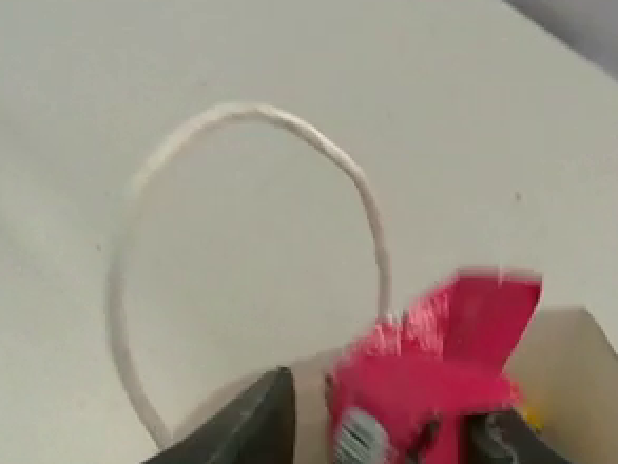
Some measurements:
From the spot at (x=165, y=346), how far is the spot at (x=467, y=127)? In cm, please. 30
Find the depth of the spot at (x=150, y=399). In cm, please. 53
I'd like the distance from the camera to the spot at (x=133, y=51). In cm, please. 73
what is distance between the spot at (x=17, y=1) and the spot at (x=133, y=51)
In cm, please. 12
Quick one: the spot at (x=165, y=346) nearer the lens than the spot at (x=467, y=127)? True or false? true
What is the depth value of the spot at (x=557, y=89)? In cm, please. 70
